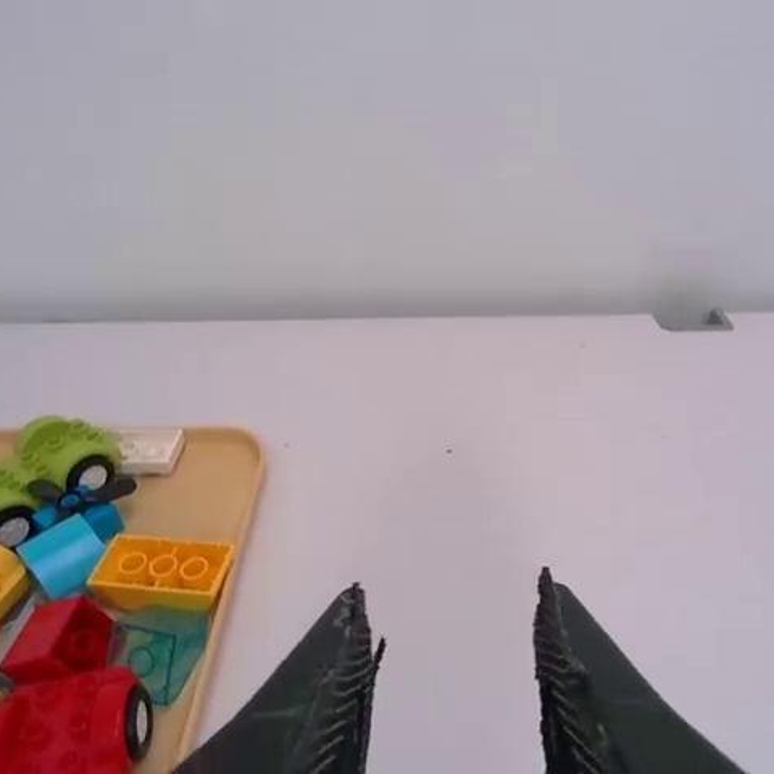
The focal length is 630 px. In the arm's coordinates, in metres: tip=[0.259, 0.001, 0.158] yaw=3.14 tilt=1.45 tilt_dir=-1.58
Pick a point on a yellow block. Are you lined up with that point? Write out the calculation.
Yellow block: pixel (141, 571)
Spot straight below the gripper: below the image
Error right in the image ≈ -0.148 m
Error up in the image ≈ 0.150 m
Image right, in the arm's axes = (cos(yaw), sin(yaw)) = (cos(3.14), sin(3.14)) = (-1.000, 0.002)
Image up, in the arm's axes = (-sin(yaw), cos(yaw)) = (-0.002, -1.000)
Move = error right × image right + error up × image up = -0.148 × (-1.000, 0.002) + 0.150 × (-0.002, -1.000) = (0.148, -0.150) m
Goal = tip + move = (0.259, 0.001) + (0.148, -0.150) = (0.407, -0.149) m
Length of the move = √(0.148² + (-0.150)²) = 0.211 m
Lined up (within 0.02 m)? 0.211 ≥ 0.02, so no
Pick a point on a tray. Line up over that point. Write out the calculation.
Tray: pixel (205, 500)
Spot straight below the gripper: below the image
Error right in the image ≈ -0.142 m
Error up in the image ≈ 0.221 m
Image right, in the arm's axes = (cos(yaw), sin(yaw)) = (cos(3.14), sin(3.14)) = (-1.000, 0.002)
Image up, in the arm's axes = (-sin(yaw), cos(yaw)) = (-0.002, -1.000)
Move = error right × image right + error up × image up = -0.142 × (-1.000, 0.002) + 0.221 × (-0.002, -1.000) = (0.142, -0.221) m
Goal = tip + move = (0.259, 0.001) + (0.142, -0.221) = (0.401, -0.220) m
Length of the move = √(0.142² + (-0.221)²) = 0.263 m
Lined up before the move (within 0.02 m)? 0.263 ≥ 0.02, so no
